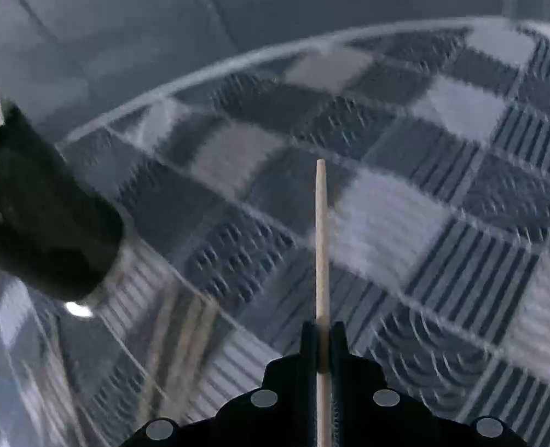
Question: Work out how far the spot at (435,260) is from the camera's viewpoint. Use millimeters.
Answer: ~199mm.

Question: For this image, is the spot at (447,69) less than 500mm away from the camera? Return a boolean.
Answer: True

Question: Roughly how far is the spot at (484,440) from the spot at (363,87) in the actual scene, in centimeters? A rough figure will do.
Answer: ~31cm.

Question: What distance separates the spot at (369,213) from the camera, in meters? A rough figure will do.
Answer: ~0.23m.

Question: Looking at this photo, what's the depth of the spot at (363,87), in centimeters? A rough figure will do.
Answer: ~31cm.

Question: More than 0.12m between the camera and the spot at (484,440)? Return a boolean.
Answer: False

